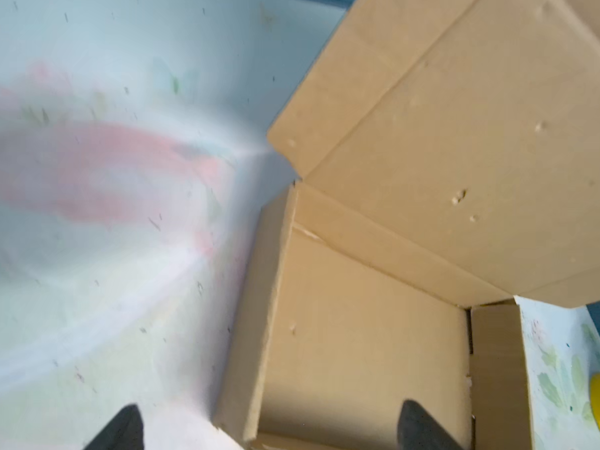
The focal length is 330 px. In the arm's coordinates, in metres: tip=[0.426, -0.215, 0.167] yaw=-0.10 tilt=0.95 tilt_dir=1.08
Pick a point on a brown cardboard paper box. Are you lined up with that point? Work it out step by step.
Brown cardboard paper box: pixel (515, 130)
Where the gripper would land if it went straight down: (153, 391)
Gap right in the image ≈ 0.156 m
Gap up in the image ≈ 0.131 m
Image right, in the arm's axes = (cos(yaw), sin(yaw)) = (cos(-0.10), sin(-0.10)) = (0.995, -0.100)
Image up, in the arm's axes = (-sin(yaw), cos(yaw)) = (0.100, 0.995)
Move = gap right × image right + gap up × image up = 0.156 × (0.995, -0.100) + 0.131 × (0.100, 0.995) = (0.168, 0.115) m
Goal = tip + move = (0.426, -0.215) + (0.168, 0.115) = (0.594, -0.100) m
Distance to move = √(0.168² + 0.115²) = 0.204 m
Lined up (within 0.02 m)? 0.204 ≥ 0.02, so no
